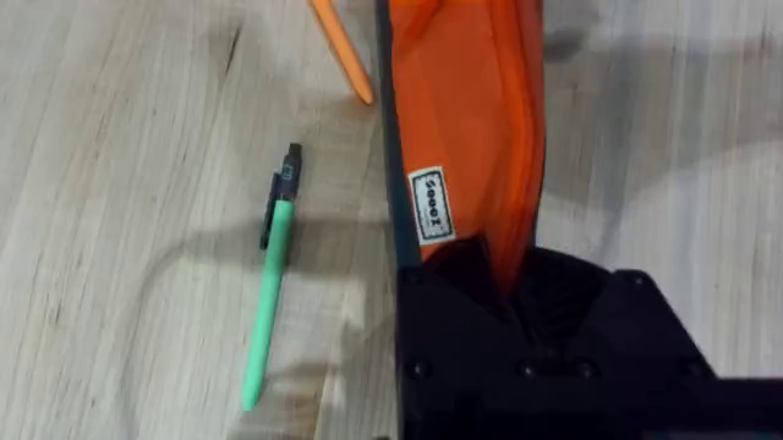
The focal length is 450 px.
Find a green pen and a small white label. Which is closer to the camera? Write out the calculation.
Green pen: pixel (278, 219), depth ≈ 24.6 cm
Small white label: pixel (428, 183), depth ≈ 20.6 cm
Depths: 20.6 < 24.6
Answer: small white label
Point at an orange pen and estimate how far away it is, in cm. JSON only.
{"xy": [351, 66], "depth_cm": 26.2}
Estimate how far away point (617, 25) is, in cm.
29.1
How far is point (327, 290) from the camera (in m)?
0.251
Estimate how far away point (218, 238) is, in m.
0.249
